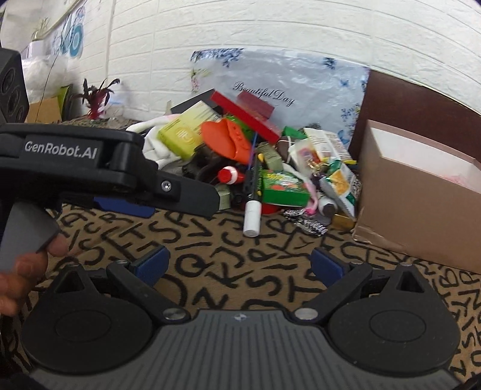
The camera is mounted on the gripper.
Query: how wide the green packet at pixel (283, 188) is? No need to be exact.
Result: about 60 mm
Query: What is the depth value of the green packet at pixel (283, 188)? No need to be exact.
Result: about 276 mm
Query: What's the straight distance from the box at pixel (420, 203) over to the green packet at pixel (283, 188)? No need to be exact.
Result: about 172 mm
